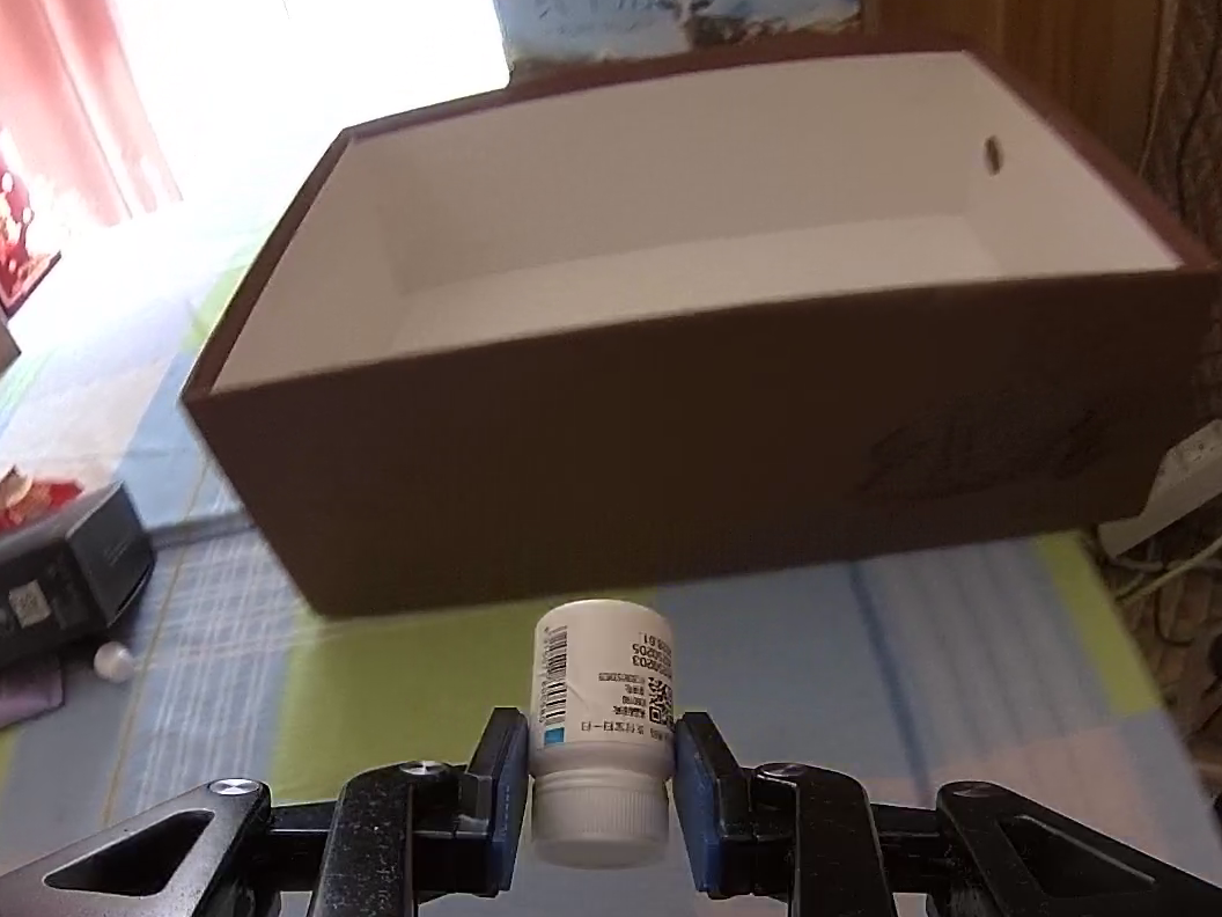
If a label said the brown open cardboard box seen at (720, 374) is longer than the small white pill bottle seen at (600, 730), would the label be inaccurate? no
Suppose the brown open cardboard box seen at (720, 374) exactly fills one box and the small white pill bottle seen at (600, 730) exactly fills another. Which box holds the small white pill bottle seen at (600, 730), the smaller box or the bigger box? the smaller box
